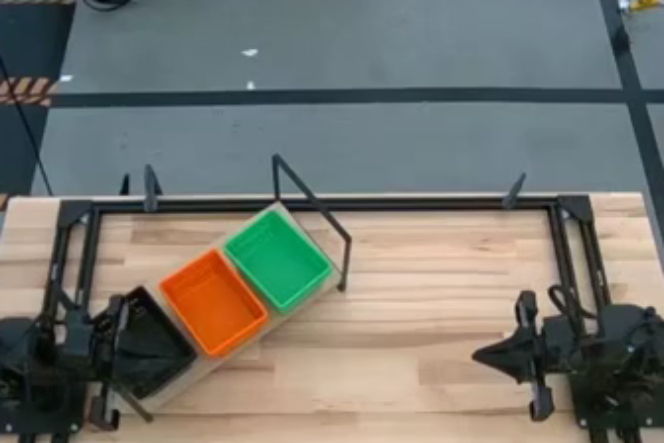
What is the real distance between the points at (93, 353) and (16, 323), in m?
0.102
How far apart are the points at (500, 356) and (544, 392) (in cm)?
7.8
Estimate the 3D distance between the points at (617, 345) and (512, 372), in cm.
15.0
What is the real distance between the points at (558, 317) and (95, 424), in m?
0.610
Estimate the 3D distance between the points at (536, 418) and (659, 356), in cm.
18.4
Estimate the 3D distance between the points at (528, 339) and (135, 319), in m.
0.560
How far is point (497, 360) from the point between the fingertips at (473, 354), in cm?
3.4
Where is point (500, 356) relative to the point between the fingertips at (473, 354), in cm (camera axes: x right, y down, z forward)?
3.4, 0.1, -1.7
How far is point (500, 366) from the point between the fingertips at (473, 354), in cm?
4.2
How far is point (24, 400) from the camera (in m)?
0.903
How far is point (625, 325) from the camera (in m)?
0.790
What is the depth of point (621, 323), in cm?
79.1
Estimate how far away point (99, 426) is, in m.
0.801
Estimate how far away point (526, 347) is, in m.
0.894
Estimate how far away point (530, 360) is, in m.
0.869
